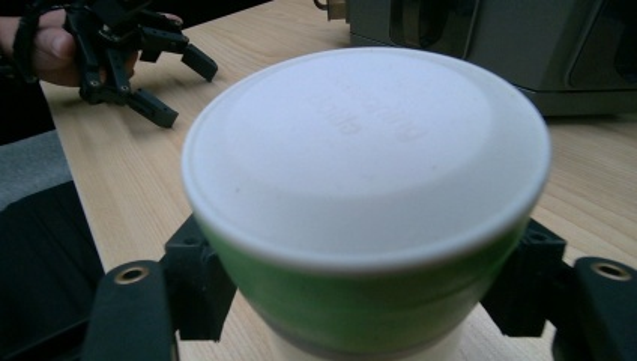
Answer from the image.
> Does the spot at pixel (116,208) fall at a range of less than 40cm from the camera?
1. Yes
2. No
1
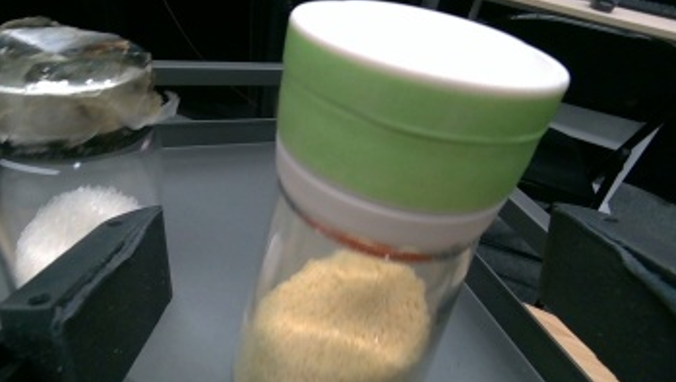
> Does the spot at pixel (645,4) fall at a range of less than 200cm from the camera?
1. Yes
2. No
1
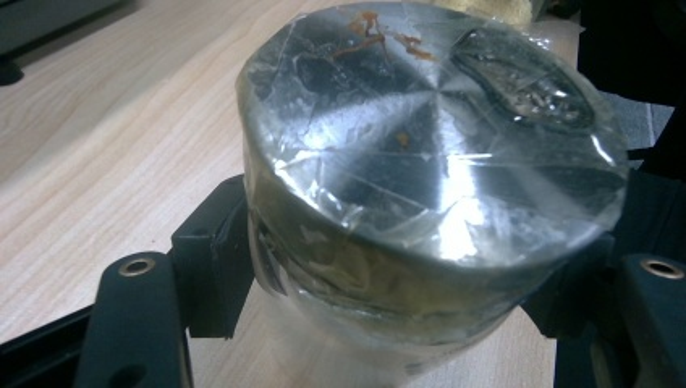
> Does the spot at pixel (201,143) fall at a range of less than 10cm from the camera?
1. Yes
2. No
2
